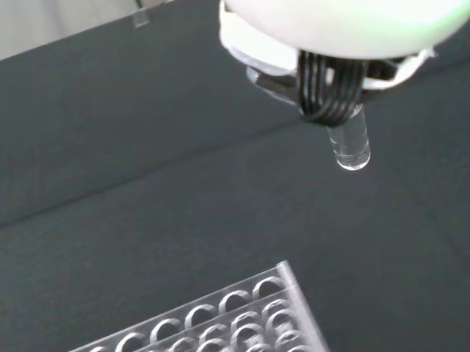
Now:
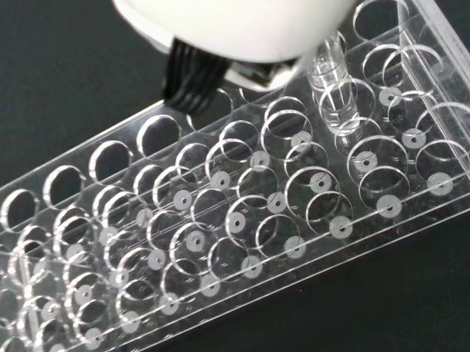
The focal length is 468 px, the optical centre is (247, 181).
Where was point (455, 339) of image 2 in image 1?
out of view
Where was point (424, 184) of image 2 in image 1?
out of view
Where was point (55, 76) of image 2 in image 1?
[24, 296]
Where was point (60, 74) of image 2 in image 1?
[27, 296]
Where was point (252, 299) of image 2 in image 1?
out of view
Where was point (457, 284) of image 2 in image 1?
out of view
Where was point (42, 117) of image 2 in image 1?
[6, 328]
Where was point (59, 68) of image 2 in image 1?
[28, 290]
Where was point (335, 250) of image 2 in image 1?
out of view
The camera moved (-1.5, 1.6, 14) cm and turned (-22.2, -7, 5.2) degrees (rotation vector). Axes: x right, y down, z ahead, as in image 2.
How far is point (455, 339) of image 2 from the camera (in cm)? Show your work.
In image 1: out of view, so can't triangulate
Depth ≈ 19.7 cm
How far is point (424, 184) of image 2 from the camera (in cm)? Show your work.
In image 1: out of view, so can't triangulate
Depth ≈ 21.6 cm
